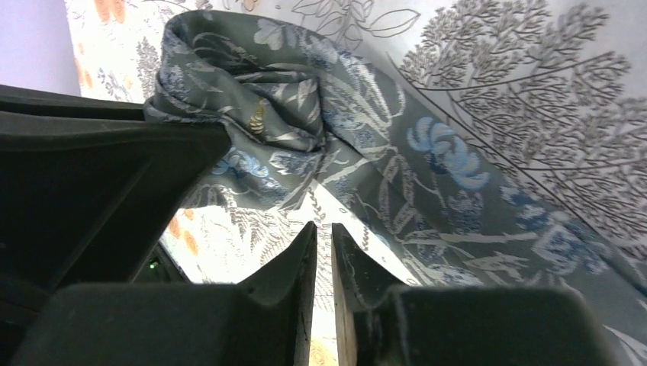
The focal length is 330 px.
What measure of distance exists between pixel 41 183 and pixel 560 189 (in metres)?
0.147

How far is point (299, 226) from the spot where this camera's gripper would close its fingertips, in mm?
49

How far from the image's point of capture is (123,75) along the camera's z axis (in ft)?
1.046

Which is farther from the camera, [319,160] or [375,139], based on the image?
[319,160]

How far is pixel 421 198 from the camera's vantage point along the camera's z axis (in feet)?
0.390

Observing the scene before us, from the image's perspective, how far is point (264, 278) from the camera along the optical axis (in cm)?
8.0

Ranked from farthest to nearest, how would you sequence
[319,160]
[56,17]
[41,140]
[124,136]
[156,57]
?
[56,17], [156,57], [319,160], [124,136], [41,140]

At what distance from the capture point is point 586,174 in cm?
9.4

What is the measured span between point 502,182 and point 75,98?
14.0 cm

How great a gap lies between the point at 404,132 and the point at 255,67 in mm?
66

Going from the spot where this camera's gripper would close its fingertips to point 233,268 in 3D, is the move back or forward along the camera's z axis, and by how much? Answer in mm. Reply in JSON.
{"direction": "forward", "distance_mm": 125}

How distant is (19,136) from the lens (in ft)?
0.245

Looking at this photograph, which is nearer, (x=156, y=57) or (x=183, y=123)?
(x=183, y=123)

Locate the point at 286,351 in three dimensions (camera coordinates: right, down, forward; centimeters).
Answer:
(-0.8, 3.2, 6.3)

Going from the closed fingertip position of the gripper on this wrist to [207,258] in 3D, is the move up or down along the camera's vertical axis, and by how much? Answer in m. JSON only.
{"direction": "down", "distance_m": 0.049}

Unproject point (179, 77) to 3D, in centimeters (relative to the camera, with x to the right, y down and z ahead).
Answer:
(-5.1, -3.8, 11.4)

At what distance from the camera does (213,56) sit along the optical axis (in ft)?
0.413

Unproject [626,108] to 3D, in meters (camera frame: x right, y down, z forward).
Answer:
(0.077, -0.020, 0.084)

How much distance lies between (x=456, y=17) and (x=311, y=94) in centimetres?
5.8

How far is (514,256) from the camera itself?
0.100 meters

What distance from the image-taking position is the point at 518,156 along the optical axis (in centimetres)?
10.4

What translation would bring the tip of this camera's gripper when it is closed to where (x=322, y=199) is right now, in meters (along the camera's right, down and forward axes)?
(-0.001, -0.012, 0.024)

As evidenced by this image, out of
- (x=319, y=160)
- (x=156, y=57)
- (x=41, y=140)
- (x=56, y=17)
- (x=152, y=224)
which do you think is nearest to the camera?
(x=41, y=140)

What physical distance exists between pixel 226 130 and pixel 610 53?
4.90 inches

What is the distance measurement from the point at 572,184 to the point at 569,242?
0.72 inches

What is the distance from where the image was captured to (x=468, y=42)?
0.104 metres

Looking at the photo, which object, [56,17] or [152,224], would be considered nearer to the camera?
[152,224]
